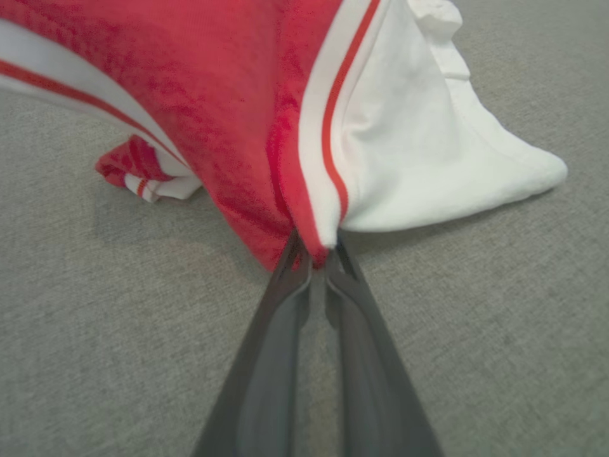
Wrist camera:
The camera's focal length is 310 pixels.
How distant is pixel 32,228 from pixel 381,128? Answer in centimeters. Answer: Approx. 15.4 cm.
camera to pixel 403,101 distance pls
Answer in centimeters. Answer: Approx. 12.5 cm.
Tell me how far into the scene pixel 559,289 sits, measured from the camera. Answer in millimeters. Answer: Approx. 115 mm.
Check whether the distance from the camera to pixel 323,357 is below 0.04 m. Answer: No.
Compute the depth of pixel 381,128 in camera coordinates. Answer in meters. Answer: Approx. 0.120 m.
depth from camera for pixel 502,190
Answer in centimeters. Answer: Approx. 13.4 cm.
